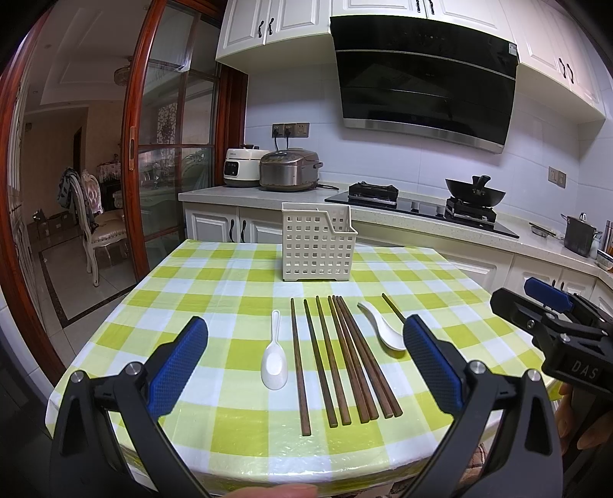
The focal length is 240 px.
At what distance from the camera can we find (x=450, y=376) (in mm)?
65

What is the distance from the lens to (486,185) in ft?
3.31

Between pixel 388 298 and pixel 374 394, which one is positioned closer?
pixel 374 394

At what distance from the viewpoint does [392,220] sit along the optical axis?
0.73 m

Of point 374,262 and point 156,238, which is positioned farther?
point 156,238

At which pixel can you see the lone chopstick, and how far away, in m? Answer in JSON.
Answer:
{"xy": [392, 307], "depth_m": 0.399}

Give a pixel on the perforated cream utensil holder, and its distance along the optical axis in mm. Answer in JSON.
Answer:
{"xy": [316, 247], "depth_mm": 457}

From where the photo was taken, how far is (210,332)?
31.4cm

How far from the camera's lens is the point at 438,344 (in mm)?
81

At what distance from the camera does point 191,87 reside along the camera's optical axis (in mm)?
1068

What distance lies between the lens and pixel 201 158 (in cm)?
137.0

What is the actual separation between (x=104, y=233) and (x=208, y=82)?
60.69 inches

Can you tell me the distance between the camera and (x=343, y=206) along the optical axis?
50.5 centimetres

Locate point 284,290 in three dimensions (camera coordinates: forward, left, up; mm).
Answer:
(444, 41, -72)

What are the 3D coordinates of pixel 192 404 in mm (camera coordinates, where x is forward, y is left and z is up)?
(198, 124, -166)

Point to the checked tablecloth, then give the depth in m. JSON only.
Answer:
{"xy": [214, 291], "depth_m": 0.421}

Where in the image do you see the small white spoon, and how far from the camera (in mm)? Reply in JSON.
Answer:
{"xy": [274, 358], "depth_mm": 270}

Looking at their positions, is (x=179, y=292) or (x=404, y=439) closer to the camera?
(x=404, y=439)

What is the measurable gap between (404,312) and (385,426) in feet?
0.76

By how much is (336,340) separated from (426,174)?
3.824 ft

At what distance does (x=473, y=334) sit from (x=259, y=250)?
0.54 meters
